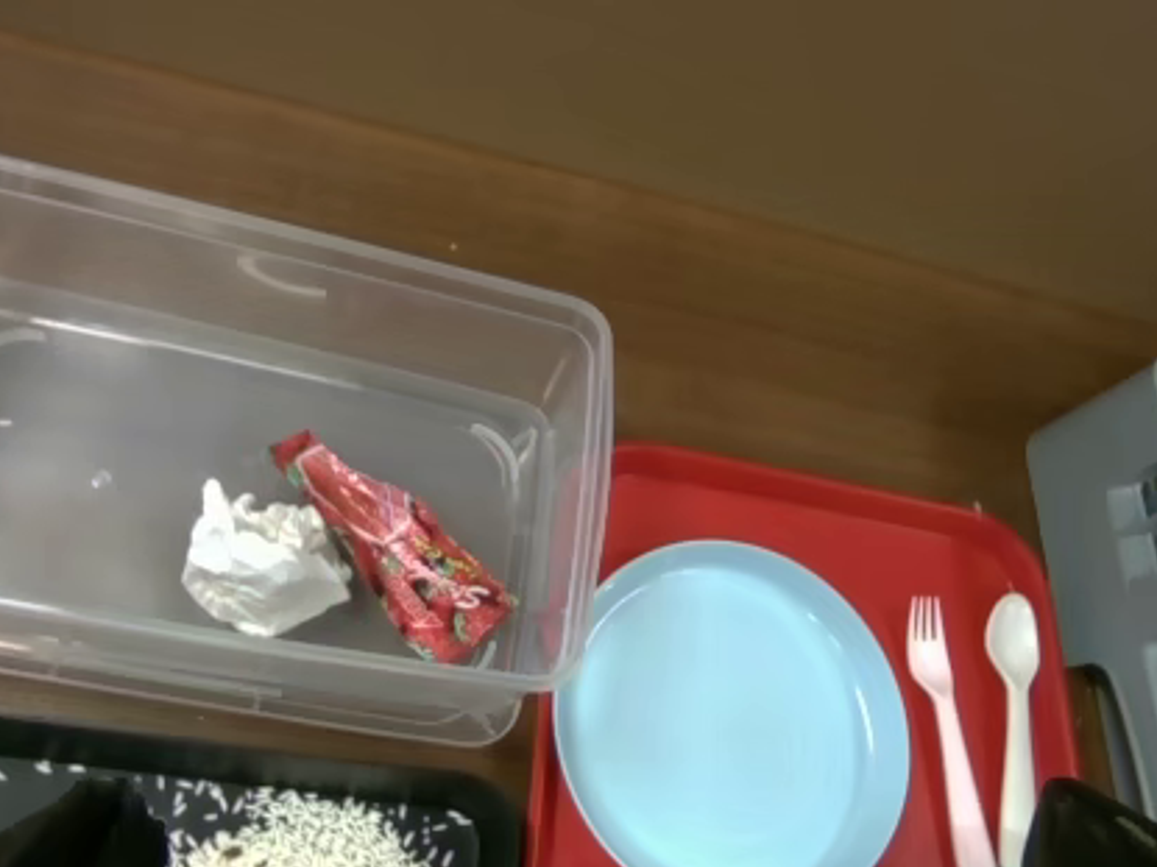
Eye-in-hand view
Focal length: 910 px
Operator: Which way does the red printed wrapper slide in the picture if it's pulled toward the white tissue, left or right?
Robot: left
Operator: If the white tissue were nudged toward the picture's centre line, which way would it travel, left or right?
Robot: right
